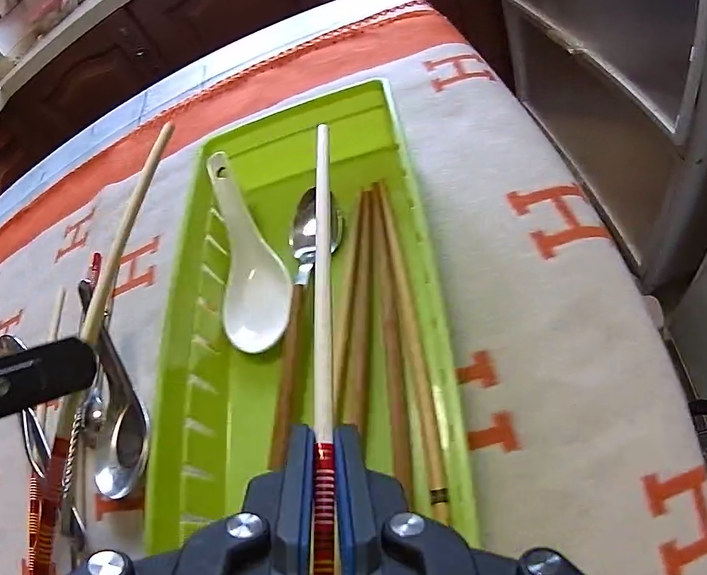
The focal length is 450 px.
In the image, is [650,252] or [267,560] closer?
[267,560]

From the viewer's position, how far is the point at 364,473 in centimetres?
9.5

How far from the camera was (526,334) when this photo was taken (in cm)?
17.9

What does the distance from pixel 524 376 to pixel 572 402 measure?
0.90 inches

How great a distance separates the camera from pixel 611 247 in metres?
0.189

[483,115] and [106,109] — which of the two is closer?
[483,115]

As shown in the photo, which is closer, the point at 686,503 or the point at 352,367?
the point at 686,503

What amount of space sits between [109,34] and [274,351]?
0.885 m

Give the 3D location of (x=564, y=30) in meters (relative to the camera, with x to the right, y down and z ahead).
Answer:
(0.369, -0.446, 0.616)

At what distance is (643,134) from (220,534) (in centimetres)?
73.1

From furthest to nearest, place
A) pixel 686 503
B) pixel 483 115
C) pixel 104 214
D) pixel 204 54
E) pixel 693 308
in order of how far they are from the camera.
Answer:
pixel 204 54 → pixel 693 308 → pixel 104 214 → pixel 483 115 → pixel 686 503

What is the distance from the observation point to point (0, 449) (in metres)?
0.249

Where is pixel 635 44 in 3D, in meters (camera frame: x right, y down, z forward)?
(0.392, -0.341, 0.459)

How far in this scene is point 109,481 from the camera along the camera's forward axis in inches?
7.42

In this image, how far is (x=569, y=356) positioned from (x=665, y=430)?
53mm

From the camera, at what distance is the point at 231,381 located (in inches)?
8.20

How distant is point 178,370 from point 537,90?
3.258 feet

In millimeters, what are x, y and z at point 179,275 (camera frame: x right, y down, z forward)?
(-81, -6, 198)

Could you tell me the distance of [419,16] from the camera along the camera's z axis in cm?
35.2

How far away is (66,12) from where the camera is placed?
866mm

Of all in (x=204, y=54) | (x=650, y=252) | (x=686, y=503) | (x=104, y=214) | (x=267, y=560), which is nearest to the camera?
(x=267, y=560)

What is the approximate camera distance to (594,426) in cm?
14.9

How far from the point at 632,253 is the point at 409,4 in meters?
0.618
